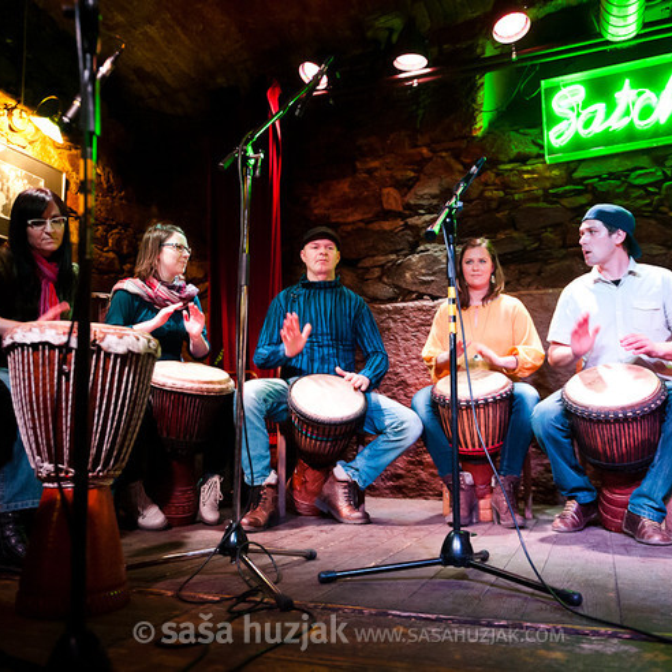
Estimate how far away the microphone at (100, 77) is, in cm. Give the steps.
Opposite edges: (123, 45), (63, 123)
Real size across the view ≈ 30.0 cm
Size in pixels = √((123 - 63)² + (123 - 45)²) = 98 px
Focal length ≈ 580 px
Depth = focal length × real size / size in pixels = 580 × 30.0 / 98 = 177.6 cm
